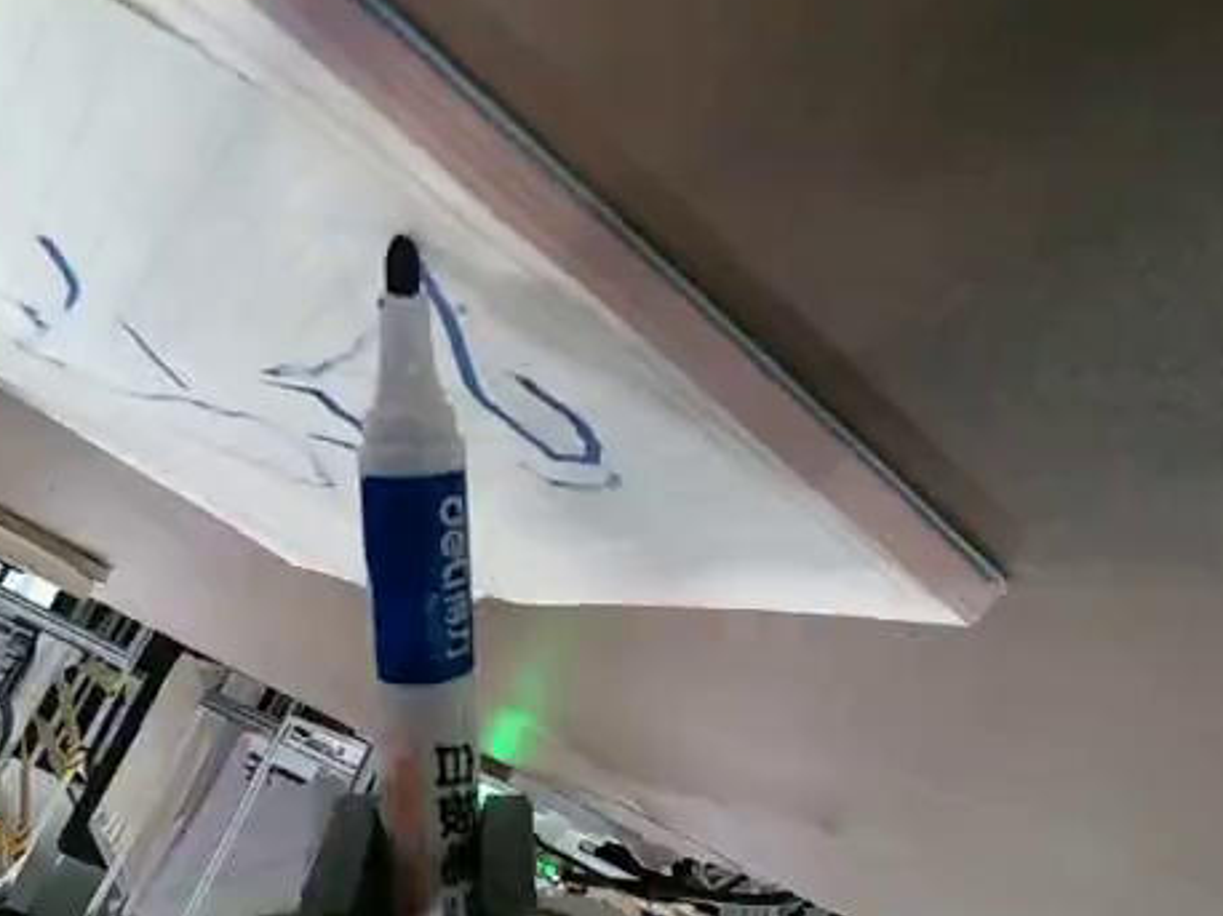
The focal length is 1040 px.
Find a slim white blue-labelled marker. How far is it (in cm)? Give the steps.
Location: (415, 449)
Edge pixels: (378, 675), (472, 670)
Span in the image = √((472 - 378)² + (675 - 670)²) = 94 px
Actual span ≈ 1.2 cm
Depth = focal length × actual span / span in the image = 1040 × 1.2 / 94 = 13.3 cm
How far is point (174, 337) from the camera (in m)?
0.200
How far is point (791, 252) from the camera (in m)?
0.115
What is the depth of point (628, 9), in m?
0.095
